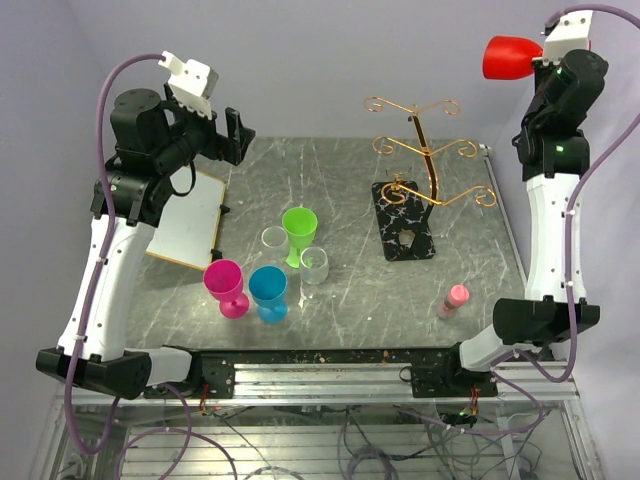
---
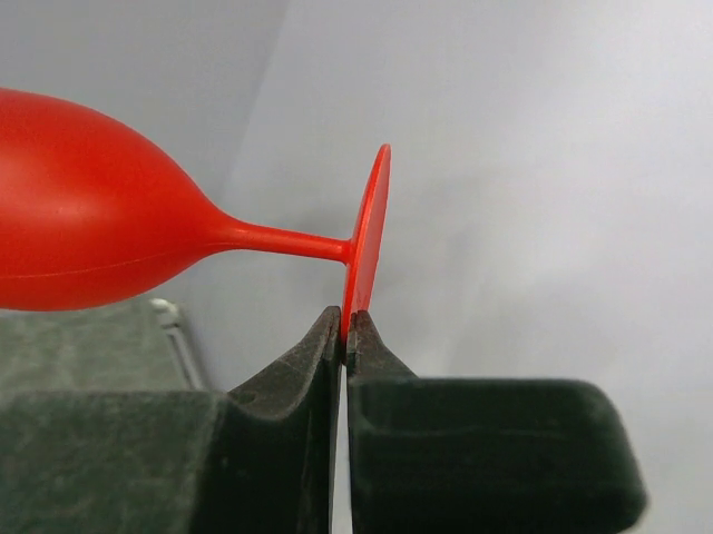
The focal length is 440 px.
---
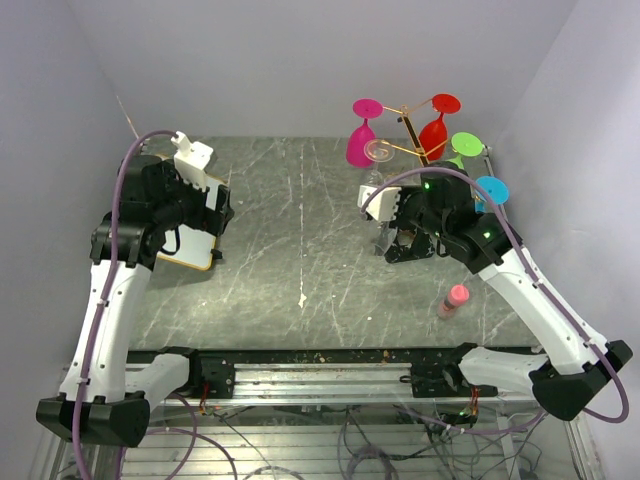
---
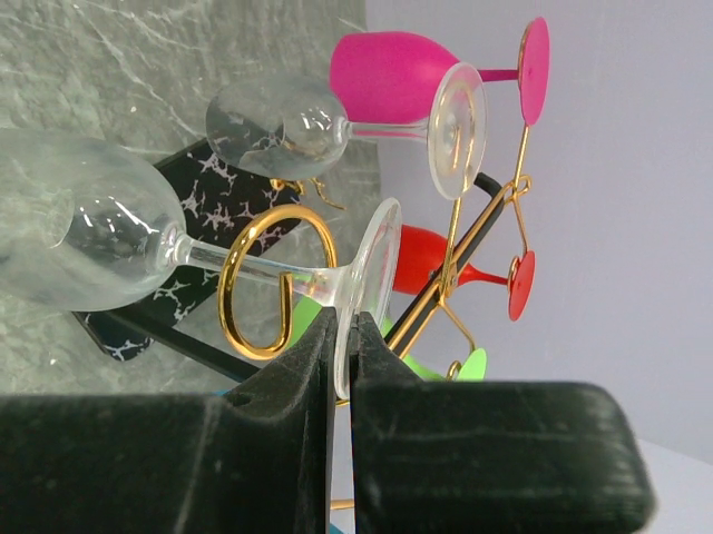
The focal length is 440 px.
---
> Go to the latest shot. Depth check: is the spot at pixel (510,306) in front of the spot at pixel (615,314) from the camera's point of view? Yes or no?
Yes.
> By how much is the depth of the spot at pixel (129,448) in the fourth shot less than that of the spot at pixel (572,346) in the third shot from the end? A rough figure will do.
22cm.
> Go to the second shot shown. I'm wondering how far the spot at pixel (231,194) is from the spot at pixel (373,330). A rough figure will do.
Approximately 46cm.
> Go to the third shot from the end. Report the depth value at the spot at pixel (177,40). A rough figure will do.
Approximately 39cm.
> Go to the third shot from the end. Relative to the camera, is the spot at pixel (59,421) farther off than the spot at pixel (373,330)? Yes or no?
No.
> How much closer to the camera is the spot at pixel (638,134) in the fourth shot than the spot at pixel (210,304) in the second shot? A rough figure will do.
16cm.
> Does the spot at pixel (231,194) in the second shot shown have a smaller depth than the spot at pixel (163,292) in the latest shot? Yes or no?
No.
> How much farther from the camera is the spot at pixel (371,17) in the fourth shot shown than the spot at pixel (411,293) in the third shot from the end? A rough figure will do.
25cm.
